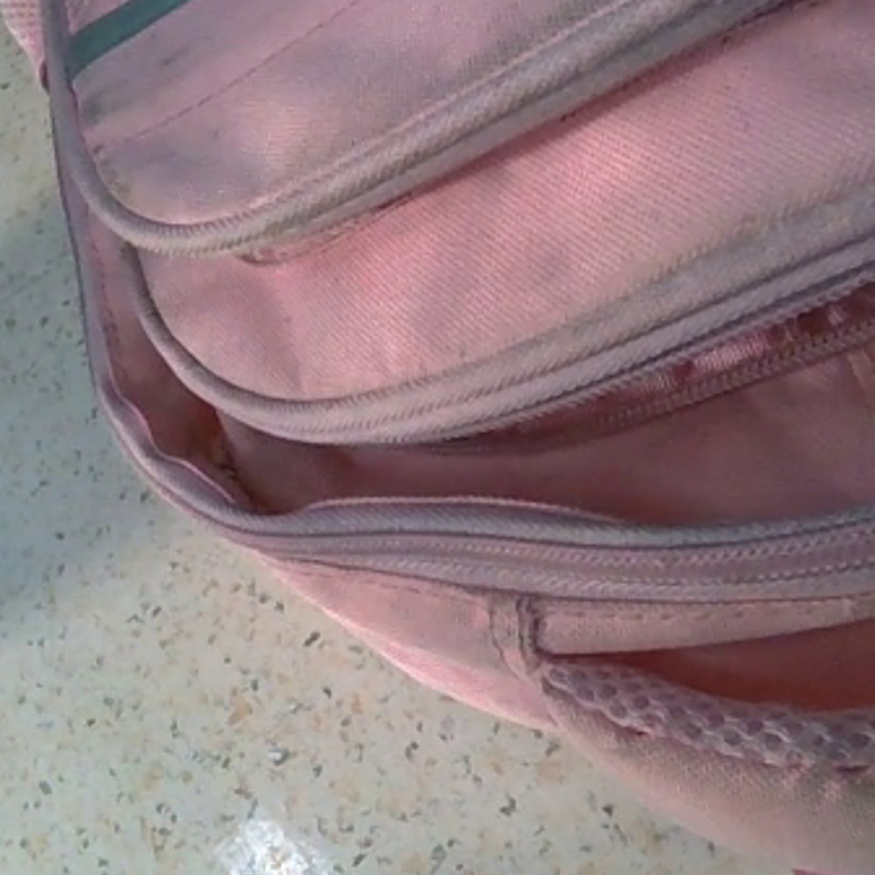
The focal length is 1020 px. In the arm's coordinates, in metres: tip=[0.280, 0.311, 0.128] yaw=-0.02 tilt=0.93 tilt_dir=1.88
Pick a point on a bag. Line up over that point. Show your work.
Bag: at (647, 225)
Where the gripper would land: (659, 830)
Gap right in the image: about 0.025 m
Gap up in the image: about 0.067 m
Image right, in the arm's axes = (cos(yaw), sin(yaw)) = (cos(-0.02), sin(-0.02)) = (1.000, -0.020)
Image up, in the arm's axes = (-sin(yaw), cos(yaw)) = (0.020, 1.000)
Move = gap right * image right + gap up * image up = 0.025 * (1.000, -0.020) + 0.067 * (0.020, 1.000) = (0.026, 0.067) m
Target = tip + move = (0.280, 0.311) + (0.026, 0.067) = (0.306, 0.378) m
Distance to move = sqrt(0.026^2 + 0.067^2) = 0.072 m
Lined up before the move (within 0.02 m)? 0.072 >= 0.02, so no
